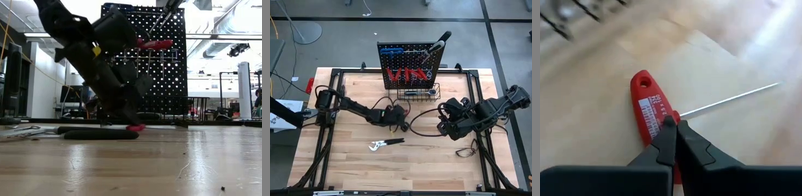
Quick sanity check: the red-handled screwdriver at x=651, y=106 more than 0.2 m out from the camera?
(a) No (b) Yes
(a)
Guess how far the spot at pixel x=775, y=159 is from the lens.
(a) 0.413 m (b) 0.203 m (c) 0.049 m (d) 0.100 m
(d)
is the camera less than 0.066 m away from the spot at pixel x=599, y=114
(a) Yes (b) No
(b)
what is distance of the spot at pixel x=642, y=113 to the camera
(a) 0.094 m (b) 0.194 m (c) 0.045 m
(a)
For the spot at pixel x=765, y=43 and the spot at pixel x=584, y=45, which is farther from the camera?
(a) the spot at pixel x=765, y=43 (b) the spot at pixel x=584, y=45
(a)
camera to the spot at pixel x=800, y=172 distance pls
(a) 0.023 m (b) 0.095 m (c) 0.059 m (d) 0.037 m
(d)
